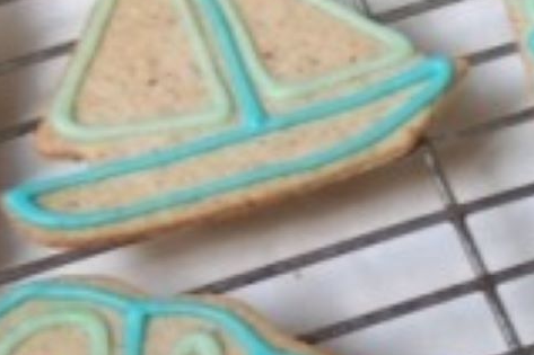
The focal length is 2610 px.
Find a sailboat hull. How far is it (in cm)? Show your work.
Position in the image: (235, 166)
Opposite edges: (25, 227), (448, 85)
Apparent size = √((448 − 25)² + (227 − 85)²) = 446 px
True size ≈ 7.0 cm
Distance = focal length × true size / apparent size = 2610 × 7.0 / 446 = 41.0 cm
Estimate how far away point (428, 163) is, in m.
0.42
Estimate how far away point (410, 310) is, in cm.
40.7
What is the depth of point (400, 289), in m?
0.42
